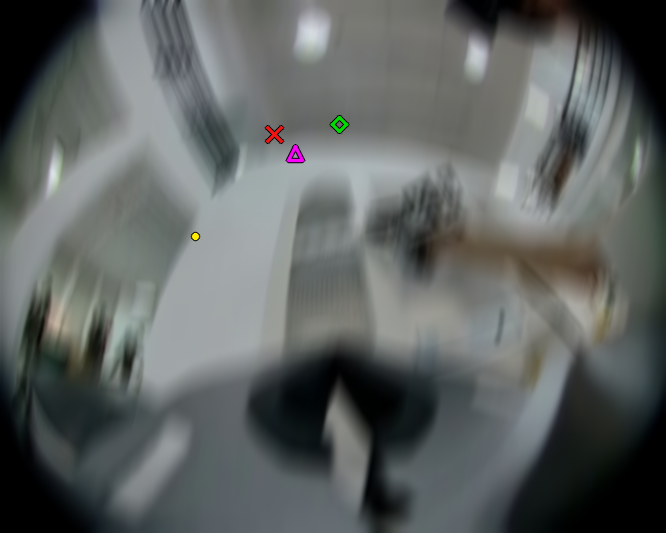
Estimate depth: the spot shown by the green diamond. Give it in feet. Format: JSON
{"estimate_ft": 10.9}

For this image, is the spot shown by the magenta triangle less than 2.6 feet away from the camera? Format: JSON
{"estimate": false}

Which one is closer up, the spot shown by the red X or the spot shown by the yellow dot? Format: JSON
{"estimate": "spot shown by the yellow dot"}

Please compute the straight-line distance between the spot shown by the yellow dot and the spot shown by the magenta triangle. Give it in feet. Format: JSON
{"estimate_ft": 4.9}

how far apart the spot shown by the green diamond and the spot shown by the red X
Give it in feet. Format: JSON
{"estimate_ft": 5.7}

